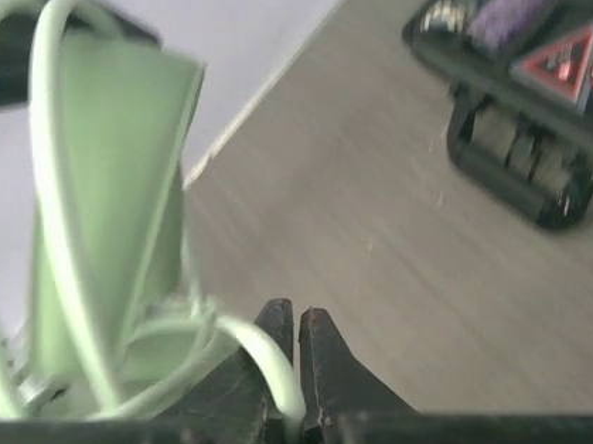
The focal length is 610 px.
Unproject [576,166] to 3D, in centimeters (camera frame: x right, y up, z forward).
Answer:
(18.7, 3.7, 40.4)

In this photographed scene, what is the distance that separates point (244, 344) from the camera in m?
0.111

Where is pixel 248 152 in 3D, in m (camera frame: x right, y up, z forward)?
(-0.055, 0.080, 0.707)

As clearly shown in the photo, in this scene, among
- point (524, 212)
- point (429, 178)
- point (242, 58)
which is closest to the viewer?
point (524, 212)

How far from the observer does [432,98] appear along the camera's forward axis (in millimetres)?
567

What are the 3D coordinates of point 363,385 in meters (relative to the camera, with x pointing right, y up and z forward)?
(0.010, -0.025, 0.092)

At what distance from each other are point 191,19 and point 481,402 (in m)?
0.537

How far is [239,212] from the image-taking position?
26.55 inches

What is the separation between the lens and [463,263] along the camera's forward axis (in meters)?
0.480

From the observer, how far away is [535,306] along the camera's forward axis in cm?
43.0

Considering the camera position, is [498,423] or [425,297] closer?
[498,423]

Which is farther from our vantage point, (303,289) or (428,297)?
(303,289)

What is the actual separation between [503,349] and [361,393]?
377 millimetres

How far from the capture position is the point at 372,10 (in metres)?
0.667

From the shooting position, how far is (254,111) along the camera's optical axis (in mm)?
730

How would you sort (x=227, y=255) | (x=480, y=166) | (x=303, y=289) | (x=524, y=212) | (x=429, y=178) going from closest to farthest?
(x=524, y=212)
(x=480, y=166)
(x=429, y=178)
(x=303, y=289)
(x=227, y=255)

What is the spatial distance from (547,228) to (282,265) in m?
0.261

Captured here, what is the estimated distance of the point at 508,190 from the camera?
455 millimetres

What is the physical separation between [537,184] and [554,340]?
11.7 cm

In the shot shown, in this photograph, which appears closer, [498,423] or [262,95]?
[498,423]

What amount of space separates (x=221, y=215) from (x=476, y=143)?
0.989ft

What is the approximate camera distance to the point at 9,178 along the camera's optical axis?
2.405ft
